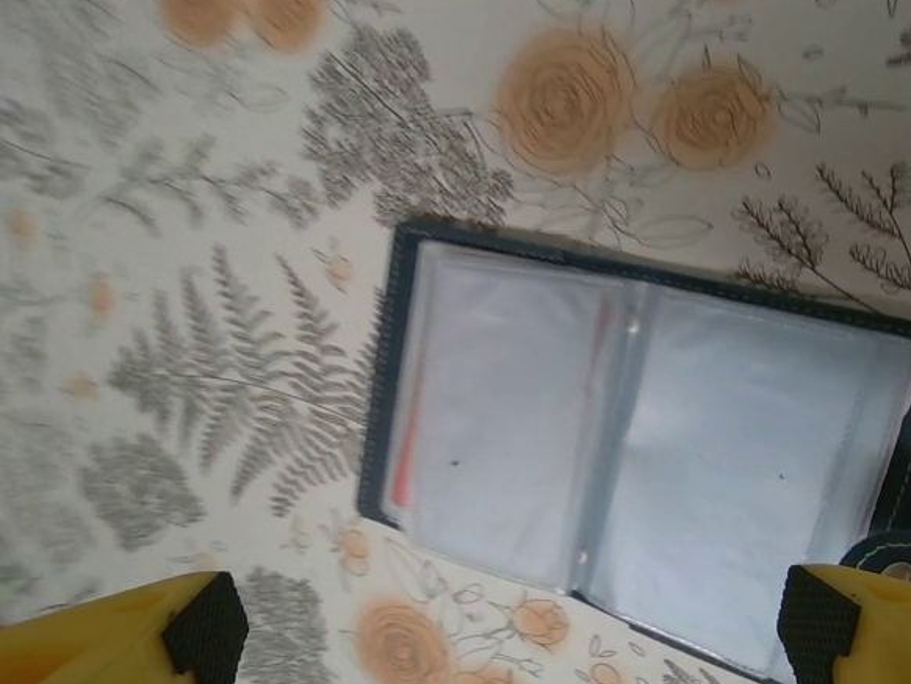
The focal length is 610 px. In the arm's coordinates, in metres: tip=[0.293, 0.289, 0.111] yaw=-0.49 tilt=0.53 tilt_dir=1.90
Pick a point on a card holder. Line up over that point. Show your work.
Card holder: at (658, 443)
Where the gripper would land: (628, 464)
Gap right in the picture ≈ 0.008 m
Gap up in the picture ≈ 0.006 m
Picture right, in the arm's axes = (cos(yaw), sin(yaw)) = (cos(-0.49), sin(-0.49)) = (0.882, -0.471)
Picture up, in the arm's axes = (-sin(yaw), cos(yaw)) = (0.471, 0.882)
Move = gap right × picture right + gap up × picture up = 0.008 × (0.882, -0.471) + 0.006 × (0.471, 0.882) = (0.010, 0.002) m
Goal = tip + move = (0.293, 0.289) + (0.010, 0.002) = (0.303, 0.291) m
Distance to move = √(0.010² + 0.002²) = 0.010 m
Lined up before moving (within 0.02 m)? 0.010 < 0.02, so yes
